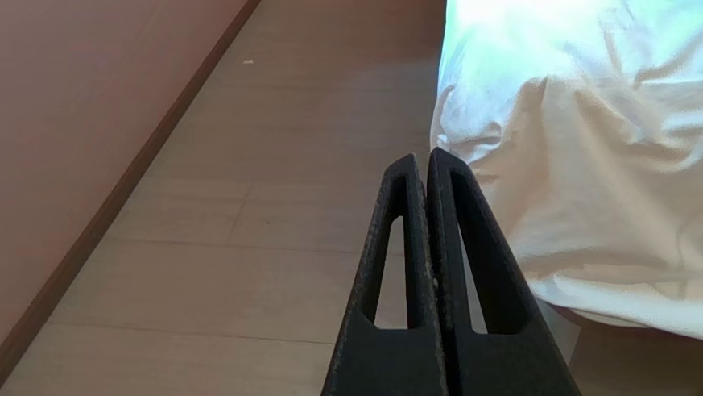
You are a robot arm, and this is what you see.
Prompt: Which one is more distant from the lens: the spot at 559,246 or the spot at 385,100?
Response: the spot at 385,100

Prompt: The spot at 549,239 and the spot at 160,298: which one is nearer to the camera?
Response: the spot at 549,239

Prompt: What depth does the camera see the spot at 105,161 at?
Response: 1102 millimetres

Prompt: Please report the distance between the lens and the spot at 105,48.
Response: 1083 millimetres

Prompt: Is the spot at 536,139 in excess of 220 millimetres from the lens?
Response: yes

